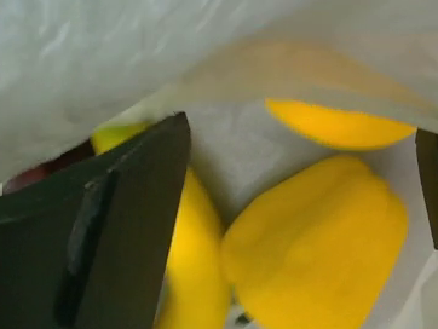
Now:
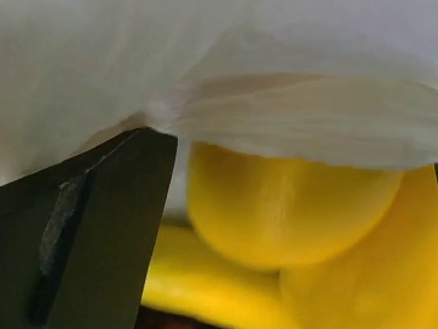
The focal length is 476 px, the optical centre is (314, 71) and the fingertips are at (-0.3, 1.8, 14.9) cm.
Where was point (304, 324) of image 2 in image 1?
[238, 271]
